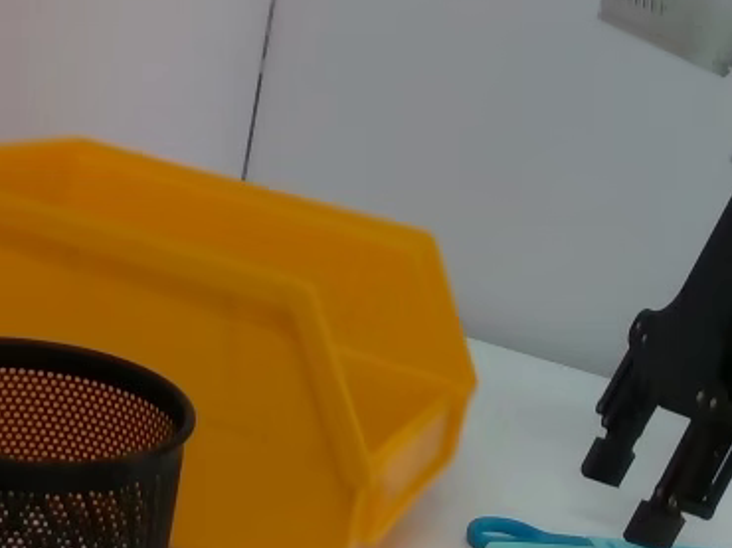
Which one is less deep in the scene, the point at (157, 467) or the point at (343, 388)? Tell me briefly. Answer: The point at (157, 467).
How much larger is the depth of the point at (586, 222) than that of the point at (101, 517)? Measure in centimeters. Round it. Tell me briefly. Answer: Roughly 53 cm.
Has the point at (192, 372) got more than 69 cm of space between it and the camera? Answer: nope
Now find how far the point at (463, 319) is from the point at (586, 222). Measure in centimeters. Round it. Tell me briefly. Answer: About 11 cm apart.
